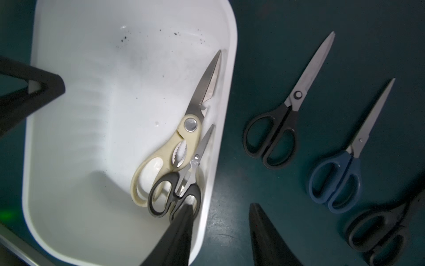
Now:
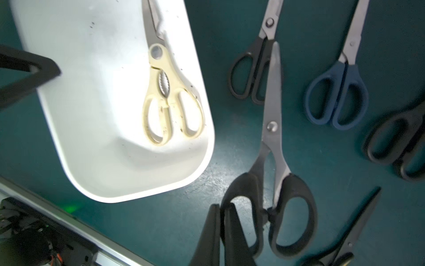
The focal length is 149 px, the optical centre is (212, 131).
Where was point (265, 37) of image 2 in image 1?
[290, 106]
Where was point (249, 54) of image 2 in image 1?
[271, 117]
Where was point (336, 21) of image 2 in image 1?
[352, 114]
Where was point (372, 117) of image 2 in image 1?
[359, 207]
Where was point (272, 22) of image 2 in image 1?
[300, 95]
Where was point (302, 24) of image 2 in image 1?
[325, 106]
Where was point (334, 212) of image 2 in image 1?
out of view
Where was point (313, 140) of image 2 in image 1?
[306, 214]
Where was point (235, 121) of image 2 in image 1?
[240, 174]
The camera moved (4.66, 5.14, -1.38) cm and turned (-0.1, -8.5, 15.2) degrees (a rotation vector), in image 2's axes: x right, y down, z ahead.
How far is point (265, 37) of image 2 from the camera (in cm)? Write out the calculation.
Match in image 1: (290, 106)
Lens distortion: small, but non-square pixels can throw off triangulation
Depth ~ 18.5 cm
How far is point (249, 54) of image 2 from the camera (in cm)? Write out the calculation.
Match in image 1: (271, 117)
Lens distortion: small, but non-square pixels can throw off triangulation
Depth ~ 18.8 cm
